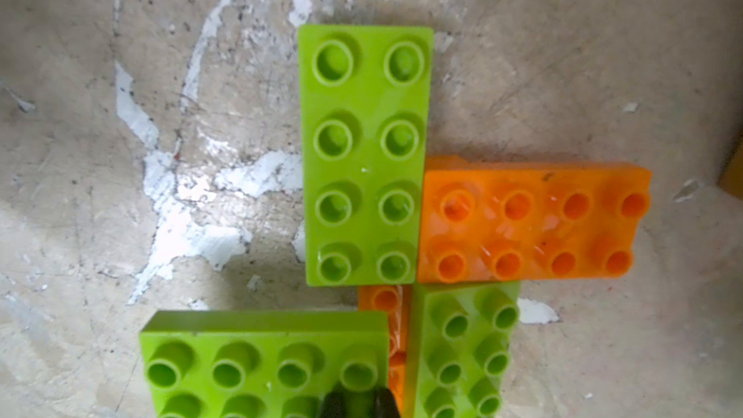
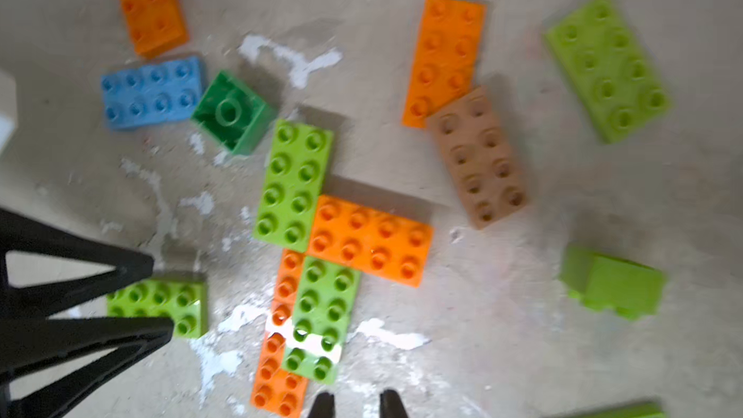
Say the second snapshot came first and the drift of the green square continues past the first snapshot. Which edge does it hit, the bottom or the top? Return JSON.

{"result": "the bottom"}

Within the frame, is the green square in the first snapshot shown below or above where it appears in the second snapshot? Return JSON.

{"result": "below"}

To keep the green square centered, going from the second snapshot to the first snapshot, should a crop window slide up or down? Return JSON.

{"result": "down"}

